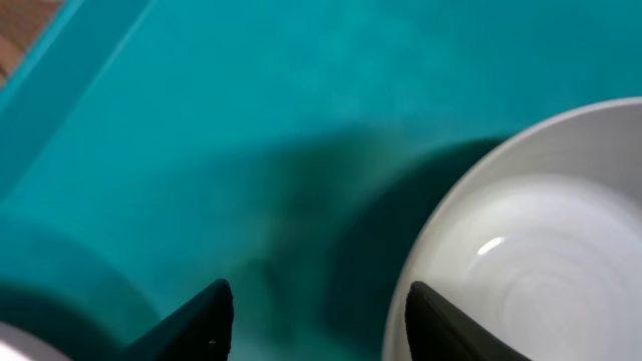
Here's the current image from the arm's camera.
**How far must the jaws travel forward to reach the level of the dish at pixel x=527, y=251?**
1.4 centimetres

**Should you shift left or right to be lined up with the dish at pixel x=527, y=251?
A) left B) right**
B) right

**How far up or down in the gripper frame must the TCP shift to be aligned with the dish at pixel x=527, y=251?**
Up by 0.7 centimetres

